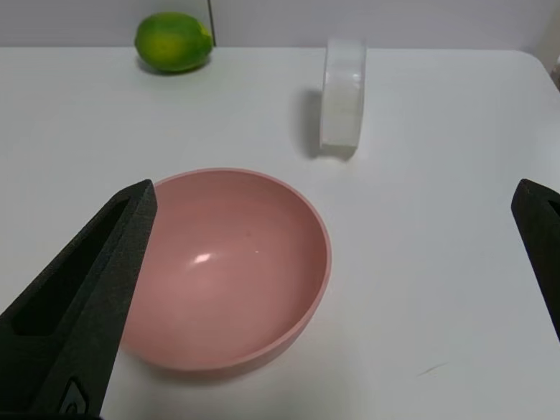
the bowl at (224, 266) depth value: 35.9 centimeters
sensor-to-surface at (268, 85) distance: 53.7 centimeters
the surface at (248, 356) range from camera: 26.3 centimeters
distance from camera to the surface at (43, 60): 58.3 centimeters
the bowl at (224, 266) / the surface at (268, 85) distance: 25.9 centimeters
